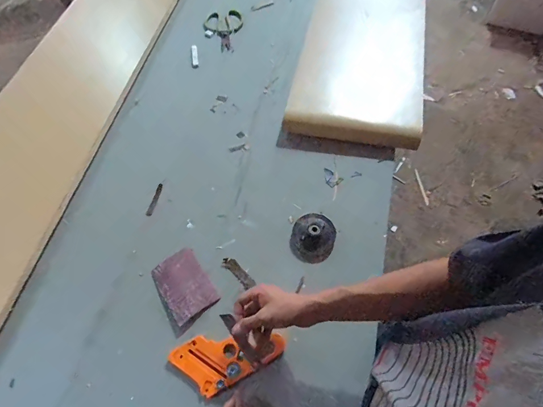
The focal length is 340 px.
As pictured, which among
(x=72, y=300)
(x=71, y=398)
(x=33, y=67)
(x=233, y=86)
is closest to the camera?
(x=71, y=398)

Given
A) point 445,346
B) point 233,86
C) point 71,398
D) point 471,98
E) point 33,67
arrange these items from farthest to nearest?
point 471,98 > point 33,67 > point 233,86 > point 71,398 > point 445,346

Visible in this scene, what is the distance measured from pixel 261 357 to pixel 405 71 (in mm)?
1157

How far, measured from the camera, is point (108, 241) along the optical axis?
0.696 meters

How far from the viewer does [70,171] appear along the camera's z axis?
109.3cm

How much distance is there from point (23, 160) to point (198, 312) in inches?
30.62

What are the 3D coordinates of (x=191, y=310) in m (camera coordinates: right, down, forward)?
(-0.142, 0.191, 0.614)

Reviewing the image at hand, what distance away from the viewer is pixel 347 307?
0.482 metres

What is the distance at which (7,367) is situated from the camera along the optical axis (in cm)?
58.4

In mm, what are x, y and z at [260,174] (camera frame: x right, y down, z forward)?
(-23, -61, 730)

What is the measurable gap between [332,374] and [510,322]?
0.365 metres

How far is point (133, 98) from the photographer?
887 millimetres

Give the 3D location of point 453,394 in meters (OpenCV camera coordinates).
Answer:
(0.163, 0.171, 0.308)

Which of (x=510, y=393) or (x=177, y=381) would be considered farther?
(x=177, y=381)

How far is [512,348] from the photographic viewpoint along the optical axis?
0.256 metres

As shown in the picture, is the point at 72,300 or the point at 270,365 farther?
the point at 72,300

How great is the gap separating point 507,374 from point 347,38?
1.396 meters

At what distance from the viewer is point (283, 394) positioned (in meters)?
0.556

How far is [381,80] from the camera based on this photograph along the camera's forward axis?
1417 mm

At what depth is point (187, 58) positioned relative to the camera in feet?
3.055

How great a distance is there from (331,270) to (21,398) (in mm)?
566

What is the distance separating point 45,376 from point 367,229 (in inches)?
24.53

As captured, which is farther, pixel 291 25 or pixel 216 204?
pixel 291 25
